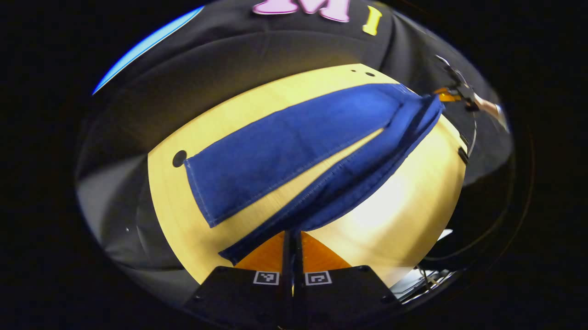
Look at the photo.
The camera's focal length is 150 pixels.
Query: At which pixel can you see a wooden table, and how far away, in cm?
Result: (404, 215), 21.5 centimeters
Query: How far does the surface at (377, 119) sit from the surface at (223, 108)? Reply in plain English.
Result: ~44.8 centimeters
